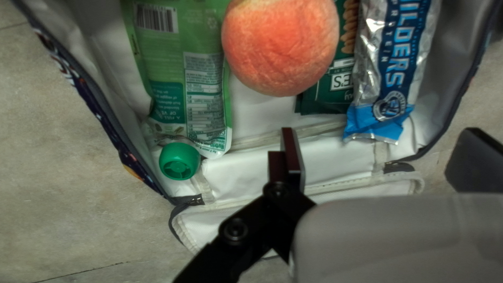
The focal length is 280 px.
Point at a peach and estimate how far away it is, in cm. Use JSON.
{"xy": [280, 32], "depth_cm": 14.7}
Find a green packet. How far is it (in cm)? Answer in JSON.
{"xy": [171, 26], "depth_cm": 18.2}
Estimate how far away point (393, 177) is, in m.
0.267
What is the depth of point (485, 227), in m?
0.071
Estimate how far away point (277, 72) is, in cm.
16.1
